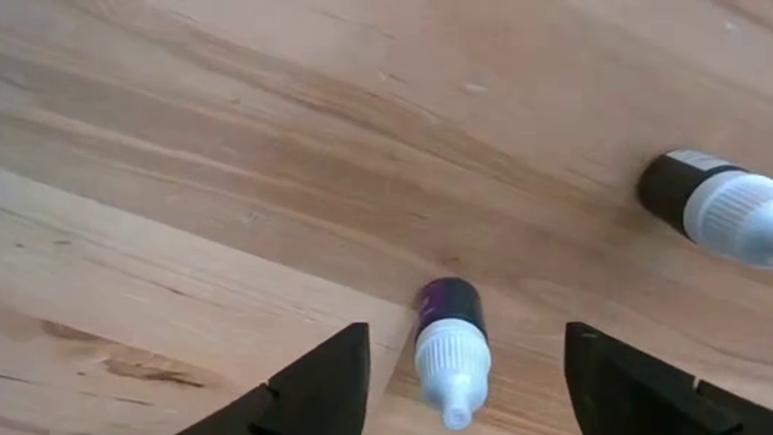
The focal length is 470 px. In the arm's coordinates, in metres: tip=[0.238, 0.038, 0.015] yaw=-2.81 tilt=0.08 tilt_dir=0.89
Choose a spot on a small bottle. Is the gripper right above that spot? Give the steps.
Small bottle: pixel (729, 208)
Spot straight below the gripper: (470, 340)
Gap right in the image ≈ 0.049 m
Gap up in the image ≈ 0.035 m
Image right, in the arm's axes = (cos(yaw), sin(yaw)) = (cos(-2.81), sin(-2.81)) = (-0.946, -0.326)
Image up, in the arm's axes = (-sin(yaw), cos(yaw)) = (0.326, -0.946)
Move = gap right × image right + gap up × image up = 0.049 × (-0.946, -0.326) + 0.035 × (0.326, -0.946) = (-0.035, -0.049) m
Goal = tip + move = (0.238, 0.038) + (-0.035, -0.049) = (0.203, -0.011) m
Distance to move = √((-0.035)² + (-0.049)²) = 0.060 m
Lined up (within 0.02 m)? 0.060 ≥ 0.02, so no
